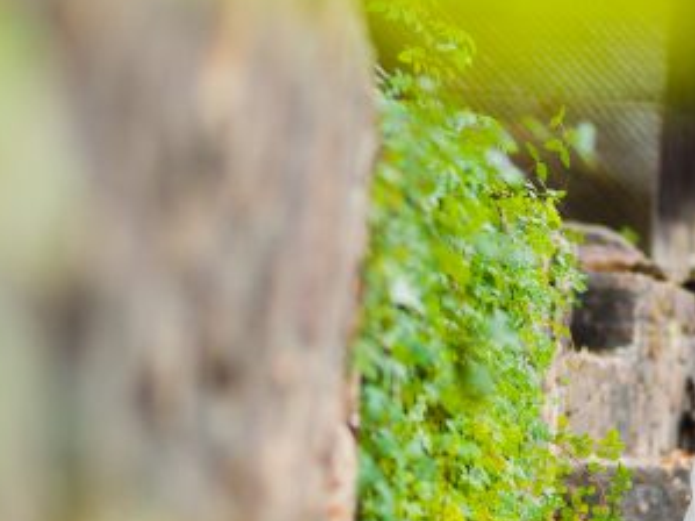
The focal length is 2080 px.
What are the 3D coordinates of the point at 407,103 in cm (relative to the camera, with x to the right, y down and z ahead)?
(14, -35, 469)

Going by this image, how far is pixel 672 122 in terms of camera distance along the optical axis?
15.1 metres

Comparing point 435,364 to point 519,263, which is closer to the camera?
point 435,364

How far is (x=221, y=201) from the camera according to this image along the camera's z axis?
82.0 inches

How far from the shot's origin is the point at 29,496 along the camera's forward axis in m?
1.66

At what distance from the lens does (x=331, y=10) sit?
2.52m

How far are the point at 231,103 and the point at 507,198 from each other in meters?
3.73

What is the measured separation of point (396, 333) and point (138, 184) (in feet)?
7.30

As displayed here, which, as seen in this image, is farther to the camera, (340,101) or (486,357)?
(486,357)

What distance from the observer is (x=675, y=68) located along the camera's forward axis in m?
15.0

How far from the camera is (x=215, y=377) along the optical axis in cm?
215

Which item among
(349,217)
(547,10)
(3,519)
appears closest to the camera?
(3,519)

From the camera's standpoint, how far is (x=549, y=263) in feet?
22.0

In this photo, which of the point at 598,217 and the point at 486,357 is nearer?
the point at 486,357

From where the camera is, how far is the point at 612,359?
10.3 m

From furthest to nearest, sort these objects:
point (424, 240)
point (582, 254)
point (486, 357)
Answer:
1. point (582, 254)
2. point (486, 357)
3. point (424, 240)

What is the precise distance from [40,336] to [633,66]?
13544mm

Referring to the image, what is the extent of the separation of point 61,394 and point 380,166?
217cm

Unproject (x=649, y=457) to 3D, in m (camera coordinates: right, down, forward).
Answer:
(1.52, 0.99, 10.43)

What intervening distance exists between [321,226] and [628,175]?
12549mm

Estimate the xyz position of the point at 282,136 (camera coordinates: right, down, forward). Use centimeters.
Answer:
(-7, -14, 228)

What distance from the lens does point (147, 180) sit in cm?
186

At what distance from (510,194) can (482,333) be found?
94 centimetres
